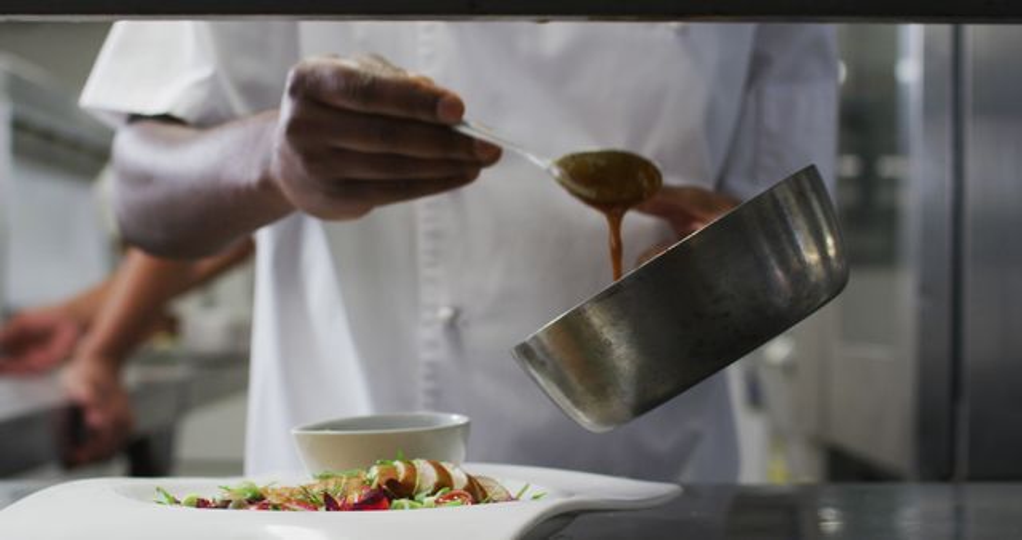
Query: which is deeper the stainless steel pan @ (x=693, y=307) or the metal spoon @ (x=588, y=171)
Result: the metal spoon
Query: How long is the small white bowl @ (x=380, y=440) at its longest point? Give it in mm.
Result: 89 millimetres
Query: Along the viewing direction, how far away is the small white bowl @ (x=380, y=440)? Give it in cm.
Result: 94.5 centimetres
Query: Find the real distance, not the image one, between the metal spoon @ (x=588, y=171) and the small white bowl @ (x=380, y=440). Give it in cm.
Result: 19.1 centimetres
